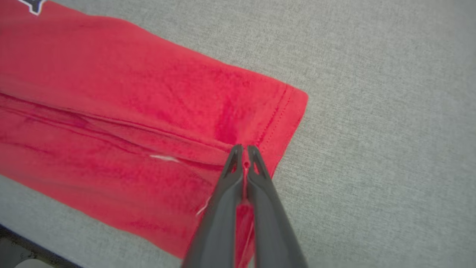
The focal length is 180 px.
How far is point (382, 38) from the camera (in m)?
0.155
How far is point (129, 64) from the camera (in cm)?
13.8
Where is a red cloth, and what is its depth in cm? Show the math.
Position in the image: (116, 98)
Endpoints: (89, 215), (159, 37)
Span in pixels = sqrt((159 - 89)^2 + (215 - 37)^2) = 191 px
Real span: about 13.9 cm
Distance from the camera = focal length * real span / span in pixels = 180 * 13.9 / 191 = 13.1 cm
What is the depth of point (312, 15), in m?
0.157
